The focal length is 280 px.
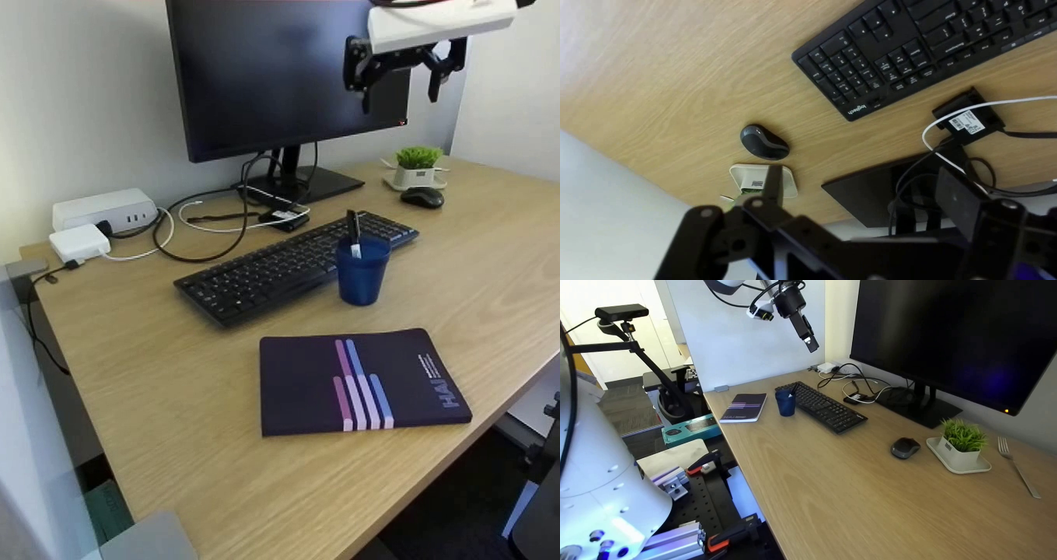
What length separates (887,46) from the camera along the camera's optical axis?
0.353 meters

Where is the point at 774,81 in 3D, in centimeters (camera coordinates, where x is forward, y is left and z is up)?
(44.6, 5.3, 9.3)

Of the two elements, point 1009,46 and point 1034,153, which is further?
point 1034,153

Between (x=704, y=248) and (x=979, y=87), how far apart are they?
42.6cm

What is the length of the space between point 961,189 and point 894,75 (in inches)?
10.68

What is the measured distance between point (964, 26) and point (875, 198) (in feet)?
1.349

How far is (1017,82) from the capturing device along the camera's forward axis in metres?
0.383

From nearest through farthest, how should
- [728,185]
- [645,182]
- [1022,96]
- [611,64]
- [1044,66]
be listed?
[1044,66], [1022,96], [611,64], [728,185], [645,182]

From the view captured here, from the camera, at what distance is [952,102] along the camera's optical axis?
16.15 inches

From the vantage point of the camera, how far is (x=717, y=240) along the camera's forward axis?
0.339 feet

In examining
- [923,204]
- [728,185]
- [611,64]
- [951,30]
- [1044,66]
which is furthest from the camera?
[728,185]

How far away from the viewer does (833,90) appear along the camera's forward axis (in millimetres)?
414

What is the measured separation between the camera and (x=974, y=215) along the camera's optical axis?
12.8 cm

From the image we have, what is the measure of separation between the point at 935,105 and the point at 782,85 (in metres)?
0.238

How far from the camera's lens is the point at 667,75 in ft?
1.536

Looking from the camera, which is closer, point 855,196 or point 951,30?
point 951,30

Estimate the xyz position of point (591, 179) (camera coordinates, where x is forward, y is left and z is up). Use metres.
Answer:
(0.733, 0.558, -0.097)

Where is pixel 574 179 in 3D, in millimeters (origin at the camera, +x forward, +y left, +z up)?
(705, 579, -93)

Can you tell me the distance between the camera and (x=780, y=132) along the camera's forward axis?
0.533m

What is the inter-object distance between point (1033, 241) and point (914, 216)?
1.923ft

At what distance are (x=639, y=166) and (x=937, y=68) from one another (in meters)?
0.695

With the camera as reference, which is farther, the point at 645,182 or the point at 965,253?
the point at 645,182

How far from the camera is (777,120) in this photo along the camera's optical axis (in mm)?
511
